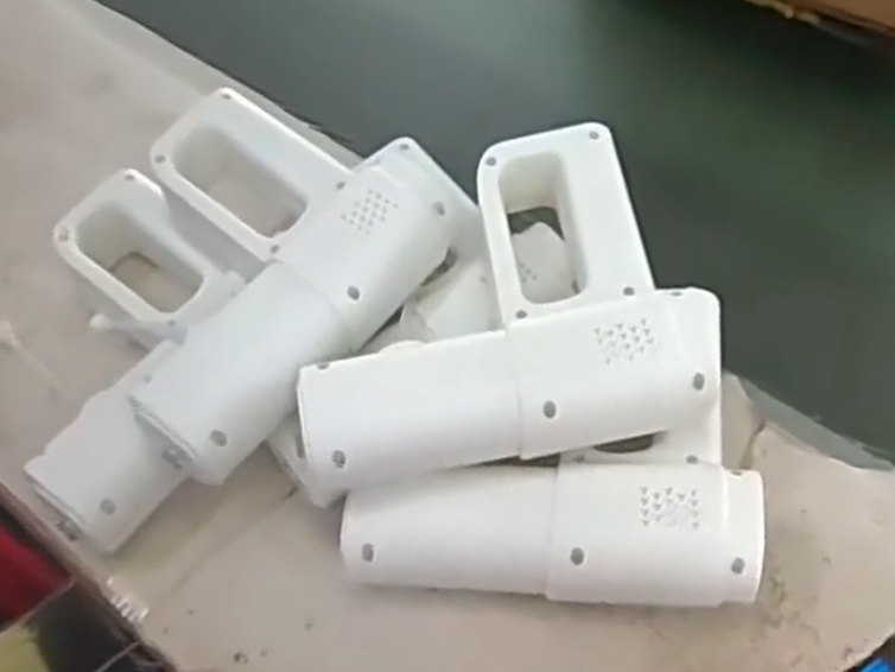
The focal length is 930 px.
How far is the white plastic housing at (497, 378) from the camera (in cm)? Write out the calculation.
Edge pixels: (301, 437), (714, 349)
Actual size ≈ 23.5 cm
Size in pixels = √((714 − 301)² + (437 − 349)²) = 422 px
Depth = focal length × actual size / size in pixels = 930 × 23.5 / 422 = 51.8 cm
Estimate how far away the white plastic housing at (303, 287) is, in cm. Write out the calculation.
Edge pixels: (137, 415), (416, 143)
Actual size ≈ 22.2 cm
Size in pixels = √((416 − 137)² + (415 − 143)²) = 390 px
Depth = focal length × actual size / size in pixels = 930 × 22.2 / 390 = 52.9 cm
